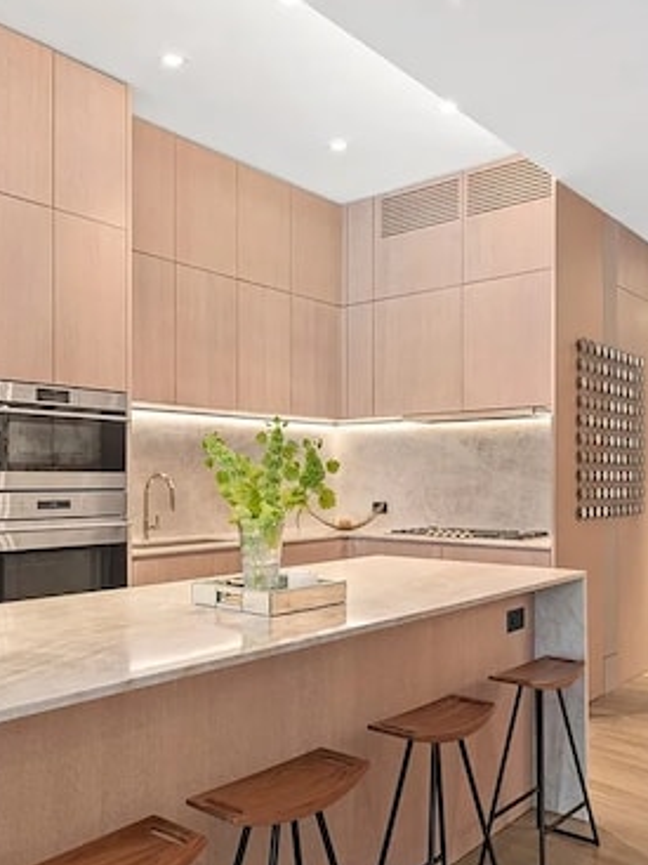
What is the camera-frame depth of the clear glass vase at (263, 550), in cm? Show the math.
Opposite edges: (260, 520), (260, 589)
Actual size parallel to the image plane: about 18.5 cm
Size in pixels = 589 - 520 = 69 px
Focal length: about 840 px
Depth = focal length * actual size / size in pixels = 840 * 18.5 / 69 = 225.2 cm
